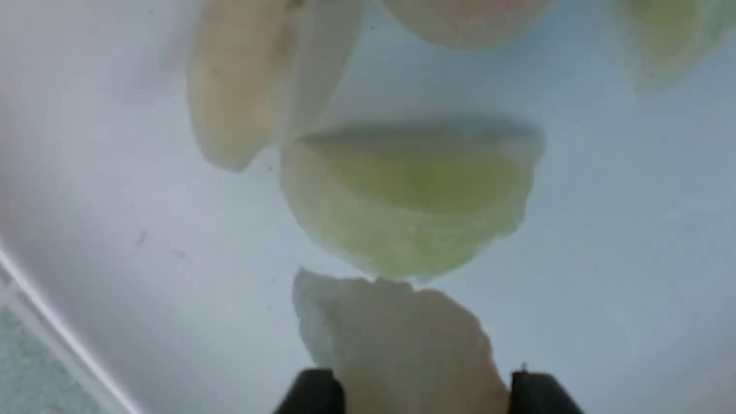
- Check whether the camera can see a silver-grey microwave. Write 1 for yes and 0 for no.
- 0
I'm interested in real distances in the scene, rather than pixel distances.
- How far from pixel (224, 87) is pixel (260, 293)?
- 4.7 cm
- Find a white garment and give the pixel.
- no white garment visible
